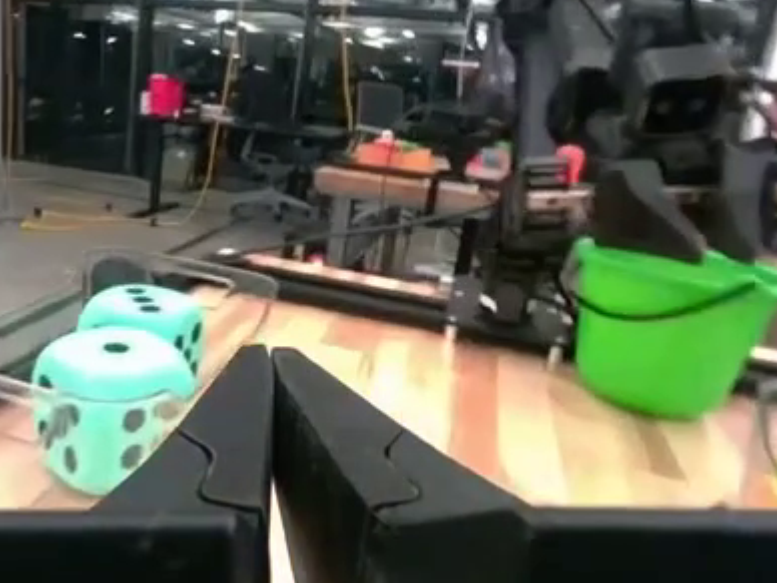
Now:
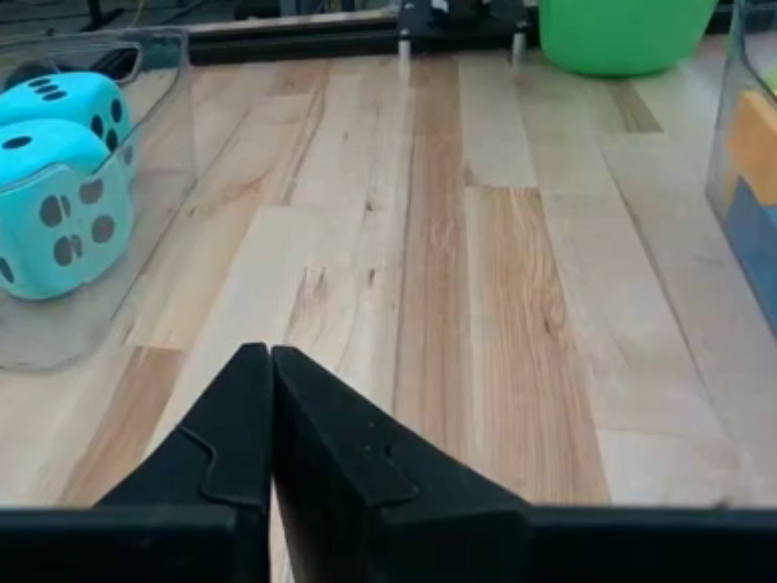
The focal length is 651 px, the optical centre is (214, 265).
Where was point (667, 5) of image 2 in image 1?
[695, 363]
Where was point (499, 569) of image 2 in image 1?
on the gripper
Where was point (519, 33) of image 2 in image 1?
[556, 346]
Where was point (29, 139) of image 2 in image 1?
[127, 347]
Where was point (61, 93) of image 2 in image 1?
[155, 307]
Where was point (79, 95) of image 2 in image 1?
[172, 314]
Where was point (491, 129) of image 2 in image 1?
[526, 434]
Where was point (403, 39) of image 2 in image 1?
[450, 324]
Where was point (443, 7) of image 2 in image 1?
[491, 305]
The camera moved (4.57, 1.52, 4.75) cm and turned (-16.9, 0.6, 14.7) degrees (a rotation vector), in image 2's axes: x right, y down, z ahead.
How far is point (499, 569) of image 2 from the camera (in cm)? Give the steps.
Same point in image 1: it moves with the camera, so can't triangulate
Estimated depth ≈ 3.7 cm
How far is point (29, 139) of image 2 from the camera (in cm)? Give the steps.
Same point in image 1: (127, 347)
Lens distortion: small
With the camera's turn undone = (127, 347) rotated by (16.9, -0.6, -14.7) degrees = (119, 176)
Parallax in x = 119 − 29 = 90 px
Pixels from centre = 119 − 214 = -95 px
Depth = (focal length × move right − pixels from centre × move ahead) ÷ parallax = (651 × 4.57 − (-95) × 4.75) ÷ 90 = (2975.07 − (-451.25)) ÷ 90 = 3426.32 ÷ 90 = 38.1 cm
